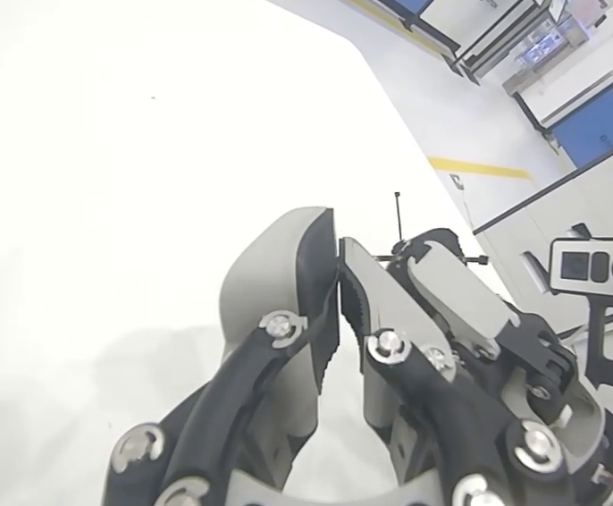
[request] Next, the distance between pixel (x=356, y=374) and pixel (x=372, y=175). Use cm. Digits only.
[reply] 25.0
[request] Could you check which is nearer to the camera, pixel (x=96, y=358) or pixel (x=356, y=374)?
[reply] pixel (x=96, y=358)
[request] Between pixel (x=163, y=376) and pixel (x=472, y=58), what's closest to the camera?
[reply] pixel (x=163, y=376)
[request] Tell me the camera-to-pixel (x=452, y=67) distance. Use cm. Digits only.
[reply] 312.8
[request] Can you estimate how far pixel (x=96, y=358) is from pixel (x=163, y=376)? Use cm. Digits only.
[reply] 3.5
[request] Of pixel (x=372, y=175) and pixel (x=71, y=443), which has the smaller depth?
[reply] pixel (x=71, y=443)
